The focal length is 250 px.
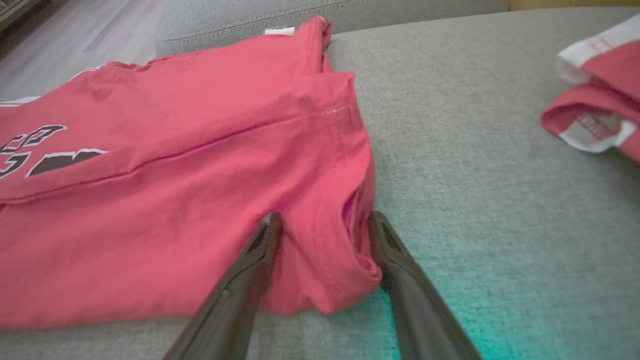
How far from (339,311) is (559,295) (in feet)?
0.245

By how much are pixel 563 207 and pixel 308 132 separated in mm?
107

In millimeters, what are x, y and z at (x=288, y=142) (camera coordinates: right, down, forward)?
(-13, -24, 102)

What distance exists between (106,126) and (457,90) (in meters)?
0.222

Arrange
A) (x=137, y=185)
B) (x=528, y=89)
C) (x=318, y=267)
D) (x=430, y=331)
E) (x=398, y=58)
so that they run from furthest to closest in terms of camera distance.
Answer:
1. (x=398, y=58)
2. (x=528, y=89)
3. (x=137, y=185)
4. (x=318, y=267)
5. (x=430, y=331)

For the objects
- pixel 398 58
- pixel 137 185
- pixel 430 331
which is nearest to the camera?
pixel 430 331

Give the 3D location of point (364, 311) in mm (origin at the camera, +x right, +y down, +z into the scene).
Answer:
(15, 39, 85)

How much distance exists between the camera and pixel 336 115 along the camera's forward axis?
0.329 feet

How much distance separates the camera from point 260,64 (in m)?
0.175

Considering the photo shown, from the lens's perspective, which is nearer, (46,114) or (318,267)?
(318,267)

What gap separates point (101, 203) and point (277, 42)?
0.162 metres

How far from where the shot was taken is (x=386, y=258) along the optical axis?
82mm

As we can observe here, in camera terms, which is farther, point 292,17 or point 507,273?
point 292,17

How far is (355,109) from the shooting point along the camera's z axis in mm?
100

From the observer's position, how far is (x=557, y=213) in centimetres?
9.4

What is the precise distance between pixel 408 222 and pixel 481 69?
12.0 centimetres

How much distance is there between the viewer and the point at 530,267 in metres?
0.085

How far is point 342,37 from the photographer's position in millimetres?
210

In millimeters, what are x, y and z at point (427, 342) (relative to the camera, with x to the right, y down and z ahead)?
(27, 36, 60)

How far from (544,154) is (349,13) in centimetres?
32.3

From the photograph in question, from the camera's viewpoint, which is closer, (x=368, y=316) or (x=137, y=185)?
(x=368, y=316)

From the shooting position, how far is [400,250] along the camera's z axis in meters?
0.084

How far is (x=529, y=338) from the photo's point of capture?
75mm
